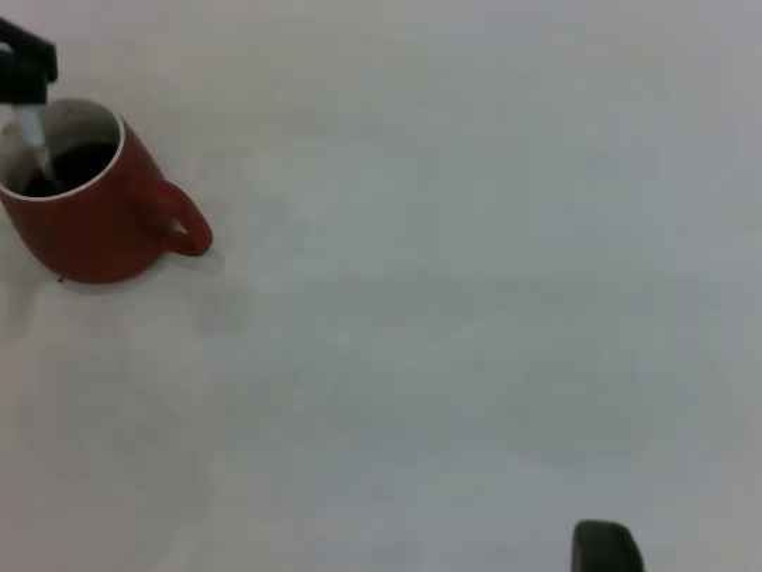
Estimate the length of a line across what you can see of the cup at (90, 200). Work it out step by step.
Real span ~ 9.1 cm
Edges: (31, 250), (148, 152)
Span in pixels = sqrt((148 - 31)**2 + (250 - 152)**2) = 153 px
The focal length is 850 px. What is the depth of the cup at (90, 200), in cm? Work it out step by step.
Distance from the camera = focal length * real span / span in pixels = 850 * 9.1 / 153 = 50.6 cm
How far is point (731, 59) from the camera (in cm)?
64.7
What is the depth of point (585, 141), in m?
0.608
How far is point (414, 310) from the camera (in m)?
0.541
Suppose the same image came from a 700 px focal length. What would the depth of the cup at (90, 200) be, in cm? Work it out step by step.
Distance from the camera = focal length * real span / span in pixels = 700 * 9.1 / 153 = 41.6 cm
